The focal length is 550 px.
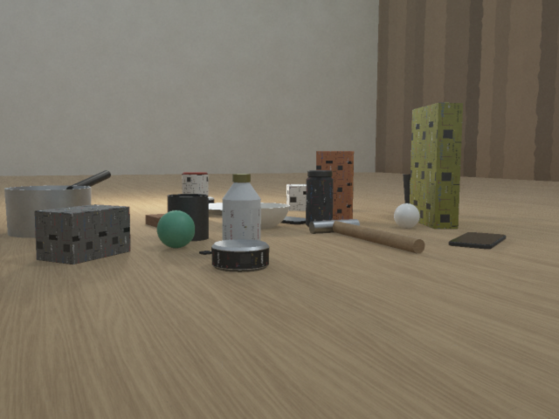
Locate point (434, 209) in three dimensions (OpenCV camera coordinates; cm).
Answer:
(34.9, 0.1, 124.1)

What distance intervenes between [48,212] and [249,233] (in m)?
0.310

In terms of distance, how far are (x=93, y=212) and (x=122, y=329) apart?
375 millimetres

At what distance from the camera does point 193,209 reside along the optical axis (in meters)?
1.036

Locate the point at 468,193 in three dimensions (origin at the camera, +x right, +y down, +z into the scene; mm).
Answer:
(839, -72, 2447)

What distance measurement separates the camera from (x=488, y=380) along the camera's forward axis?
0.407 metres

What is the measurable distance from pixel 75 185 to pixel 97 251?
1.422ft

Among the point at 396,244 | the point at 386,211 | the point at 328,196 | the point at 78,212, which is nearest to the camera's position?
the point at 78,212

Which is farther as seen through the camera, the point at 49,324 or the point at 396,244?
the point at 396,244

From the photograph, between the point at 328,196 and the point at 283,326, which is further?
the point at 328,196

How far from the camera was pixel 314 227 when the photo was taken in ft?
3.759

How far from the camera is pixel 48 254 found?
2.731 ft

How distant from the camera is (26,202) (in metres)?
1.061

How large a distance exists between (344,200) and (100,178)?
0.605 meters

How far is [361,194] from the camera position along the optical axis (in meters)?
2.356

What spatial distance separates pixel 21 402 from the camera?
35.9cm

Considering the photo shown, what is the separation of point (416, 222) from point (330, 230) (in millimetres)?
209

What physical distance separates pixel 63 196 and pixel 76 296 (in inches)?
19.89

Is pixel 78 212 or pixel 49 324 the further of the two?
pixel 78 212

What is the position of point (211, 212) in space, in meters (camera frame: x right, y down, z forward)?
(-0.187, 0.008, 1.503)

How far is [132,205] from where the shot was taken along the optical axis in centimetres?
177.2

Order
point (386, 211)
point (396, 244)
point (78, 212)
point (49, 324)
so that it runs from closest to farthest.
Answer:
point (49, 324) → point (78, 212) → point (396, 244) → point (386, 211)

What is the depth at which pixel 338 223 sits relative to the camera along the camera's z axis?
114.6 cm
